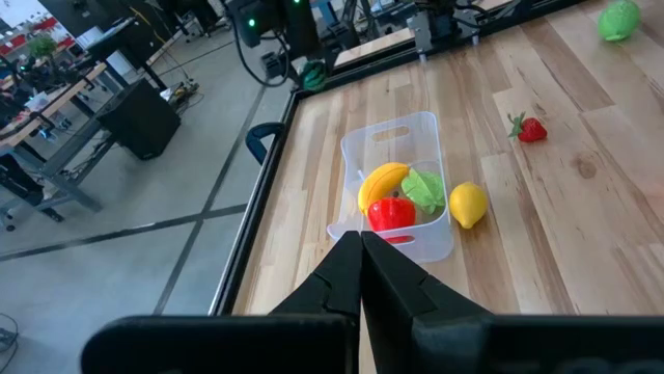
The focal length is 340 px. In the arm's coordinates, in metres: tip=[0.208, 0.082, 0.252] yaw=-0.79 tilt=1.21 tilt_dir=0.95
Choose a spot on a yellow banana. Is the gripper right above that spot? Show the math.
Yellow banana: at (386, 177)
Where the gripper would land: below the image
Offset right in the image ≈ -0.032 m
Offset up in the image ≈ 0.273 m
Image right, in the arm's axes = (cos(yaw), sin(yaw)) = (cos(-0.79), sin(-0.79)) = (0.704, -0.710)
Image up, in the arm's axes = (-sin(yaw), cos(yaw)) = (0.710, 0.704)
Move = offset right × image right + offset up × image up = -0.032 × (0.704, -0.710) + 0.273 × (0.710, 0.704) = (0.171, 0.215) m
Goal = tip + move = (0.208, 0.082) + (0.171, 0.215) = (0.379, 0.297) m
Distance to move = √(0.171² + 0.215²) = 0.275 m
Lined up (within 0.02 m)? 0.275 ≥ 0.02, so no
